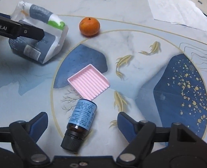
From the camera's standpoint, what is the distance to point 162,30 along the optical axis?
0.28m

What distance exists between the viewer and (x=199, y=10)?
1.148ft

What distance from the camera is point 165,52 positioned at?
251 mm

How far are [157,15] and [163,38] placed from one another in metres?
0.08

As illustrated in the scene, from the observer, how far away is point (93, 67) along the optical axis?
0.21 m

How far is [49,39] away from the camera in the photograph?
8.26 inches

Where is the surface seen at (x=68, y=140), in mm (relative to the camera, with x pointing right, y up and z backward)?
(-36, -60, -149)

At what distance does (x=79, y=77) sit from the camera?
0.21 m

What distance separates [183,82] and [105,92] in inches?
5.06

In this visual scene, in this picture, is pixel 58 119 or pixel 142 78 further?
pixel 142 78

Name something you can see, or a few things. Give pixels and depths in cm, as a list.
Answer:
- bottle (80, 125): 15.6 cm

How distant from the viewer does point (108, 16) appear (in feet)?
0.98

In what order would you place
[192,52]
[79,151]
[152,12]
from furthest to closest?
[152,12], [192,52], [79,151]

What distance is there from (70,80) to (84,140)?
3.36 inches

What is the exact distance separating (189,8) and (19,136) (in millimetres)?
475

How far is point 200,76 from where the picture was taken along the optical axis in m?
0.23

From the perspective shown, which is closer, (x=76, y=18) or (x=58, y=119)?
(x=58, y=119)

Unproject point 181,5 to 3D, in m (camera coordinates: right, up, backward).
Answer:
(0.237, 0.223, -0.351)
